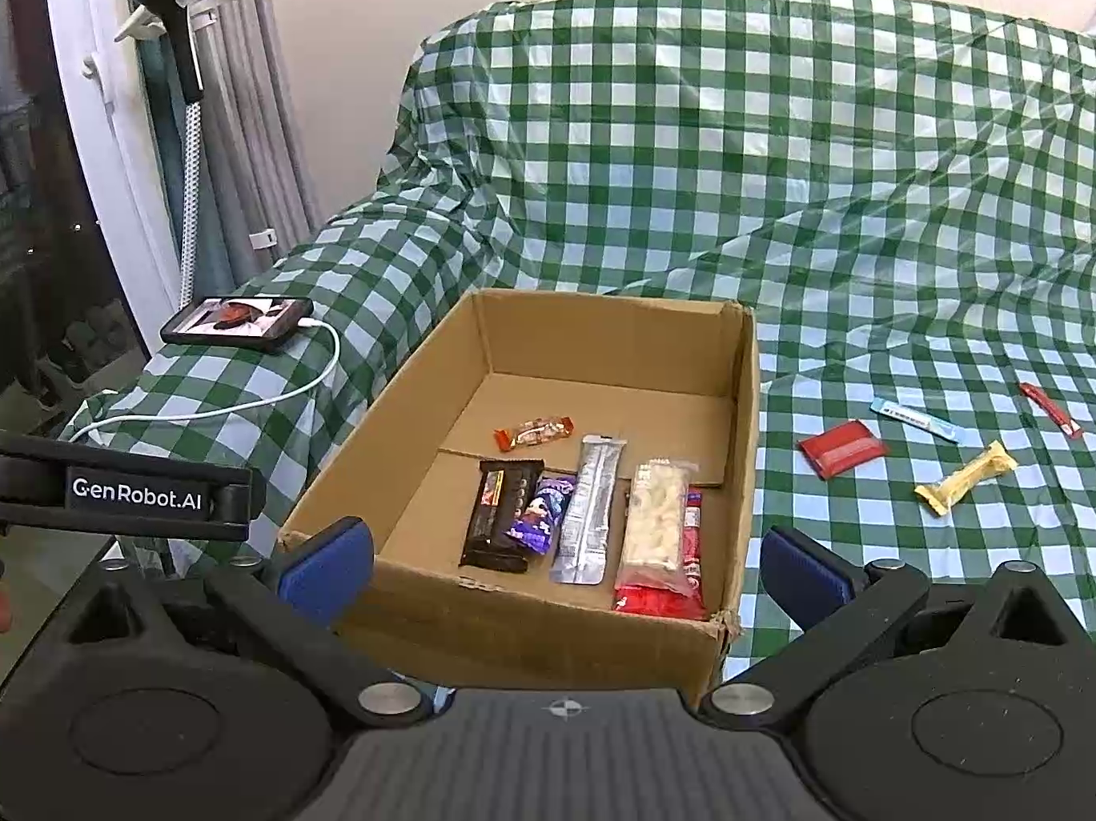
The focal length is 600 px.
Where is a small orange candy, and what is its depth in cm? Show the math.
Position in the image: (534, 430)
Endpoints: (496, 442), (572, 423)
Apparent size = √((572 - 496)² + (442 - 423)²) = 78 px
Real size ≈ 7.1 cm
Distance = focal length · real size / apparent size = 600 · 7.1 / 78 = 54.6 cm
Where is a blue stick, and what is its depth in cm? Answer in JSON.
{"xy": [913, 419], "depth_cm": 53.9}
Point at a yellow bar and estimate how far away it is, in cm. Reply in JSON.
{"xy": [965, 478], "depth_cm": 44.1}
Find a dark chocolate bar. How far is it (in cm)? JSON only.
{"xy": [499, 513], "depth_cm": 45.1}
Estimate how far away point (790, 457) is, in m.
0.530
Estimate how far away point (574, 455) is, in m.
0.521
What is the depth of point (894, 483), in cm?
48.0
